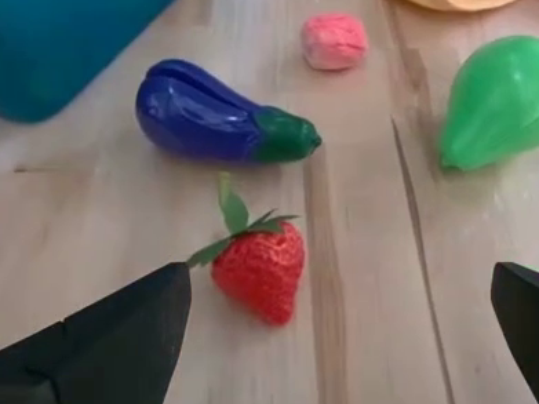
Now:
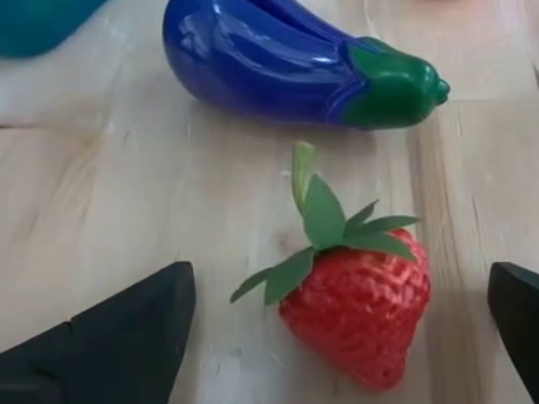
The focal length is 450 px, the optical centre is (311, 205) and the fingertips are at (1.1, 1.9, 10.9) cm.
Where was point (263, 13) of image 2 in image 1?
[200, 92]
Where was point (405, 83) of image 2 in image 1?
[291, 134]
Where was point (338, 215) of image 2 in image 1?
[244, 213]
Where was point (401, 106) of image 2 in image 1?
[289, 148]
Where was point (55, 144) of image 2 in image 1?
[57, 181]
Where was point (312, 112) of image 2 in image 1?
[233, 152]
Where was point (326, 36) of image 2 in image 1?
[240, 106]
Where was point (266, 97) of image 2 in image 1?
[203, 144]
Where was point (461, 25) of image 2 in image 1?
[343, 92]
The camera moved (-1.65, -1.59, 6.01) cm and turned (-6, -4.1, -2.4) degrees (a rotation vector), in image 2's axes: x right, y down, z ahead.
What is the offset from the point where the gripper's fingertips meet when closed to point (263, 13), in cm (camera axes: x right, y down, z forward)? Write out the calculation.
Same point in image 1: (200, 92)
Lens distortion: small
With the camera's turn undone = (200, 92) rotated by (6, 4.1, 2.4) degrees = (236, 38)
Shift in x = 236 − 263 = -27 px
Pixels from centre = 236 − 311 = -75 px
Depth = (focal length × move right − pixels from centre × move ahead) / shift = (450 × (-1.65) − (-75) × 6.01) / (-27) = (-742.5 − (-450.75)) / (-27) = -291.75 / (-27) = 10.8 cm
Right of the camera = (x − centre x) × depth / focal length = (263 − 311) × 10.8 / 450 = -1.2 cm
Down from the camera = (y − centre y) × depth / focal length = (13 − 205) × 10.8 / 450 = -4.6 cm
From the fingertips = (right, down, depth) − fingertips = (-1.2, -4.6, 10.8) − (1.1, 1.9, 10.9) = (-2.3, -6.5, -0.1) cm
Between the fingers? no
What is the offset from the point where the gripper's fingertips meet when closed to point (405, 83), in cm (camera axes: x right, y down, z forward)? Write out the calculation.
Same point in image 1: (291, 134)
Lens distortion: small
With the camera's turn undone = (291, 134) rotated by (6, 4.1, 2.4) degrees = (327, 85)
Shift in x = 327 − 405 = -78 px
Pixels from centre = 327 − 311 = 16 px
Depth = (focal length × move right − pixels from centre × move ahead) / shift = (450 × (-1.65) − 16 × 6.01) / (-78) = (-742.5 − 96.16) / (-78) = -838.66 / (-78) = 10.8 cm
Right of the camera = (x − centre x) × depth / focal length = (405 − 311) × 10.8 / 450 = 2.3 cm
Down from the camera = (y − centre y) × depth / focal length = (83 − 205) × 10.8 / 450 = -2.9 cm
From the fingertips = (right, down, depth) − fingertips = (2.3, -2.9, 10.8) − (1.1, 1.9, 10.9) = (1.2, -4.8, -0.1) cm
Between the fingers? no
